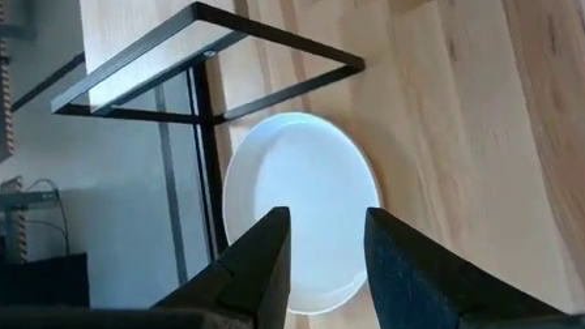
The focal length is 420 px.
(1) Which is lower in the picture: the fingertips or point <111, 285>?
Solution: point <111, 285>
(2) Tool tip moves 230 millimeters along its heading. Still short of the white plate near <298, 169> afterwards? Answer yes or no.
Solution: yes
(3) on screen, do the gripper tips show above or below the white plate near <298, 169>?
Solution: below
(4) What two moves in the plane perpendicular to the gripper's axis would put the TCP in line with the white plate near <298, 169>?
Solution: left 7 millimeters / down 101 millimeters
